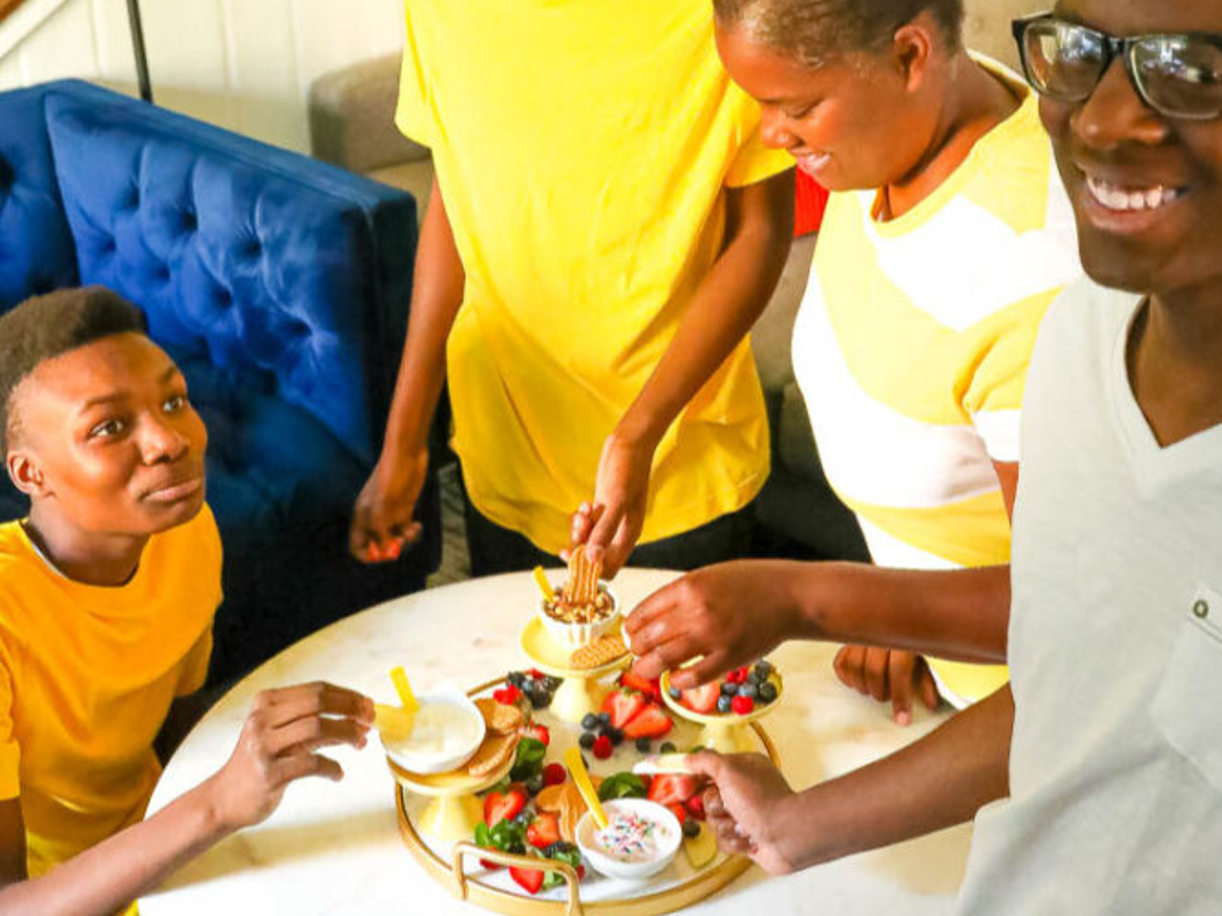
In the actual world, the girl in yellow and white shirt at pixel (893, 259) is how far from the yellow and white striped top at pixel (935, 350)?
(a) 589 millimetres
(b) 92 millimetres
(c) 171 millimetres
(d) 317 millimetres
(b)
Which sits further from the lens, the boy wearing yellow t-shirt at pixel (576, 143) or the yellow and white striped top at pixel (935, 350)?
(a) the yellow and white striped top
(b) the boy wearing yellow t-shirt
(b)
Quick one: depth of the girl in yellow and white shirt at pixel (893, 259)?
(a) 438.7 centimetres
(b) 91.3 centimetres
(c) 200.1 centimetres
(c)
